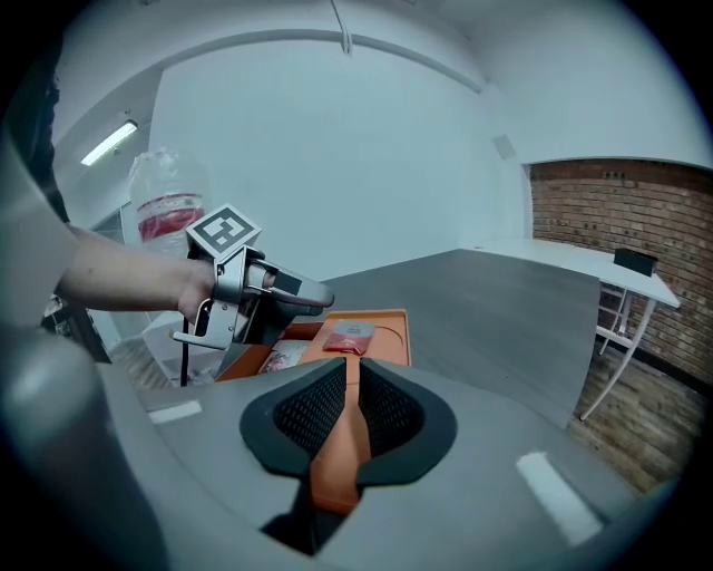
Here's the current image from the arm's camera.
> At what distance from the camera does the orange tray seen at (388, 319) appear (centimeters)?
around 25.3 cm
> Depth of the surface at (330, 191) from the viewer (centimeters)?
around 64.9 cm
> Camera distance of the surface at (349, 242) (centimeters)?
around 73.2 cm
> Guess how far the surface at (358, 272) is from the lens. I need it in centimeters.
around 77.5 cm
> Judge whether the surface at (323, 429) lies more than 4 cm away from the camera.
yes
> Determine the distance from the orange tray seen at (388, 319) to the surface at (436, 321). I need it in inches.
around 5.9 in
